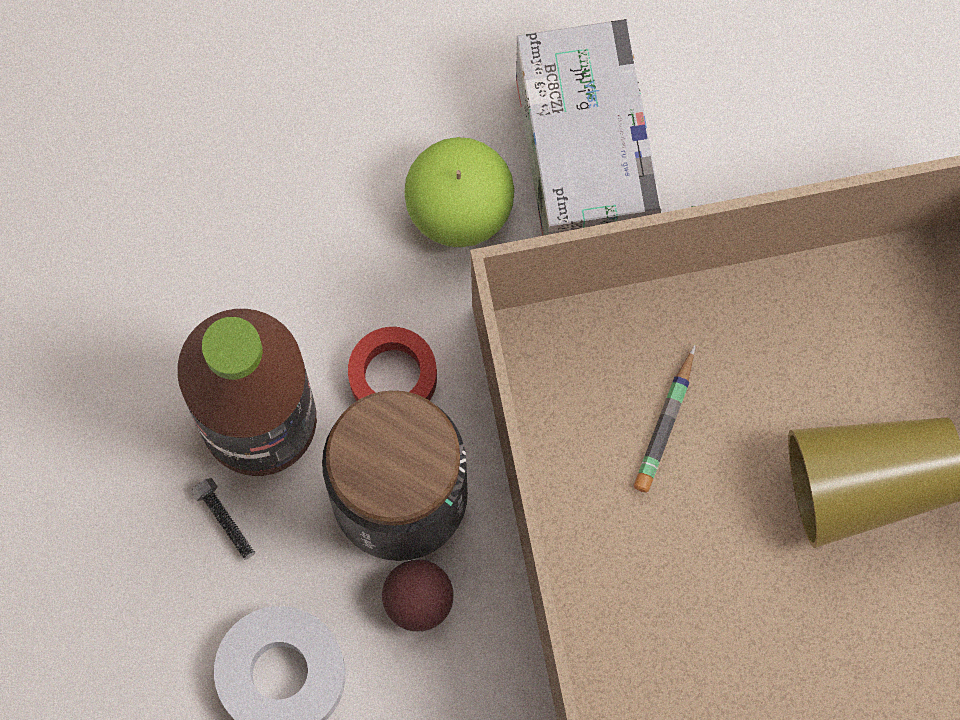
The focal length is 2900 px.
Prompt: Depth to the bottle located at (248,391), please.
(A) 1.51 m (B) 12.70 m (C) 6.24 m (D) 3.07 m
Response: (A)

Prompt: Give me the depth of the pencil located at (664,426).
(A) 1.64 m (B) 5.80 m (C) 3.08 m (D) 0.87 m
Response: (A)

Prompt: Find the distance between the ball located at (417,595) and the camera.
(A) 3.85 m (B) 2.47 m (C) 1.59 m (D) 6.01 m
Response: (C)

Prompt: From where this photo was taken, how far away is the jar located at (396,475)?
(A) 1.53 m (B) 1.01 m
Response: (A)

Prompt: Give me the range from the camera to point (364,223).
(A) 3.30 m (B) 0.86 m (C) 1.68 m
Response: (C)

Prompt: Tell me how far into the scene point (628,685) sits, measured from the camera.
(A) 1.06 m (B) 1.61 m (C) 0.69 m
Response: (B)

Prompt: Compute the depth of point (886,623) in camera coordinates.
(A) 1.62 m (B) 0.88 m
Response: (A)

